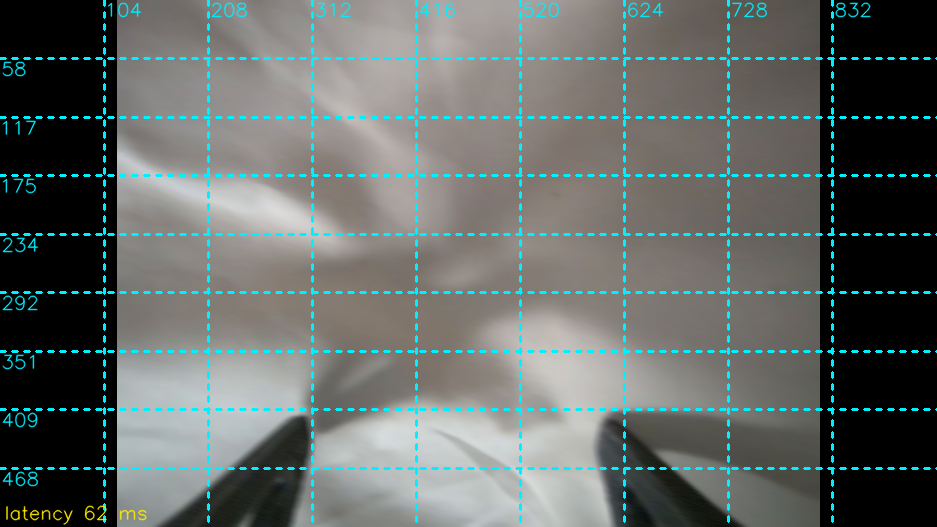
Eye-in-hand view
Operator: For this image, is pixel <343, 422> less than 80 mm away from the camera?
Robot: no
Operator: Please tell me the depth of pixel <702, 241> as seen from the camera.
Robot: 76 mm
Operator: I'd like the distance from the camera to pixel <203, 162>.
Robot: 72 mm
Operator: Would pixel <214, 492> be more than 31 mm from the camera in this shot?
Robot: yes
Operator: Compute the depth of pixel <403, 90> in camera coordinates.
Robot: 78 mm
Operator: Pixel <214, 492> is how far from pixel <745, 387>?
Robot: 122 mm
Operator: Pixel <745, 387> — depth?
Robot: 75 mm
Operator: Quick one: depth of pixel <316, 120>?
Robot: 76 mm
